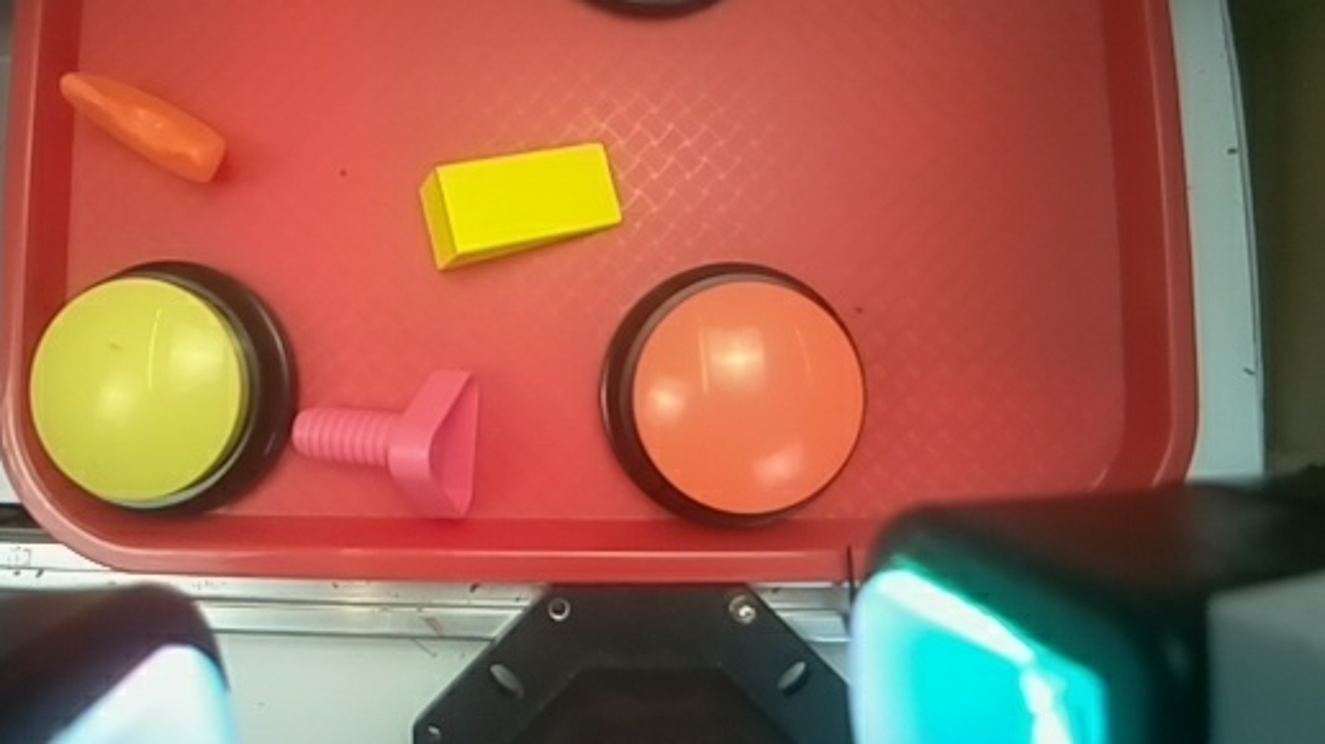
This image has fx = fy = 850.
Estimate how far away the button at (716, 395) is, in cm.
27.5
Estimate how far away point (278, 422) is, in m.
0.291
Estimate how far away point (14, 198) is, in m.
0.288
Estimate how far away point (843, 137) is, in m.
0.309
